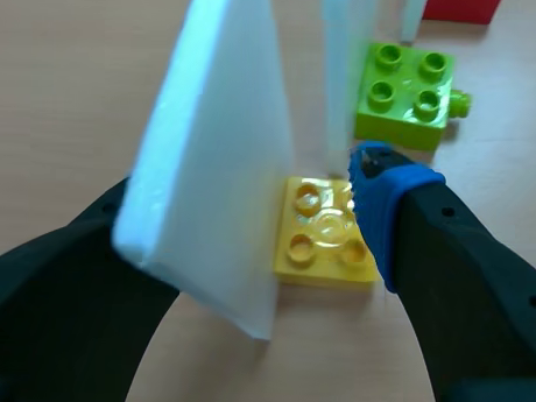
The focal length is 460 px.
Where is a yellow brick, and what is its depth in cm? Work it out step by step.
Position in the image: (322, 249)
Endpoints: (325, 284), (332, 179)
Size in the image = sqrt((332 - 325)**2 + (284 - 179)**2) = 105 px
True size ~ 3.6 cm
Distance = focal length * true size / size in the image = 460 * 3.6 / 105 = 15.8 cm
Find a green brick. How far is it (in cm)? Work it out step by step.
Position in the image: (404, 103)
Endpoints: (405, 147), (422, 50)
Size in the image = sqrt((422 - 405)**2 + (147 - 50)**2) = 98 px
True size ~ 3.8 cm
Distance = focal length * true size / size in the image = 460 * 3.8 / 98 = 17.8 cm
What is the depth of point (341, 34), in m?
0.102
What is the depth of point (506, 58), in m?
0.200
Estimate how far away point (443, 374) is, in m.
0.084
